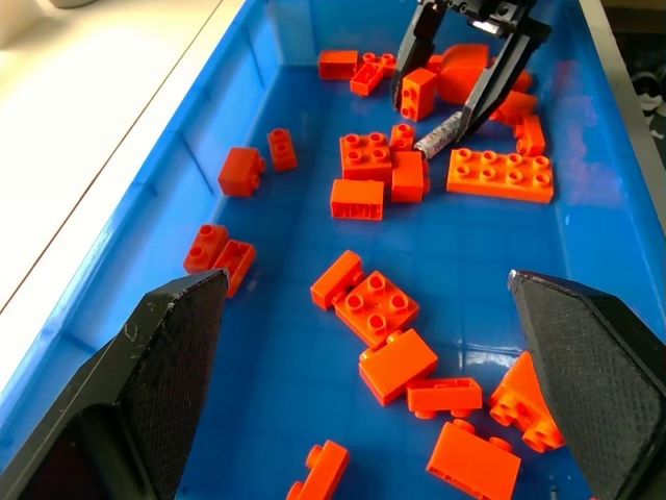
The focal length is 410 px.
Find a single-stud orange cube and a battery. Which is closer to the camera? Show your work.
Single-stud orange cube: at (389, 365), depth ≈ 17.9 cm
Battery: at (442, 135), depth ≈ 25.9 cm
Compare the depths: 17.9 < 25.9
Closer: single-stud orange cube
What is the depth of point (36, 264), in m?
0.245
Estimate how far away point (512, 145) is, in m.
0.266
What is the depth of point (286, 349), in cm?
20.2
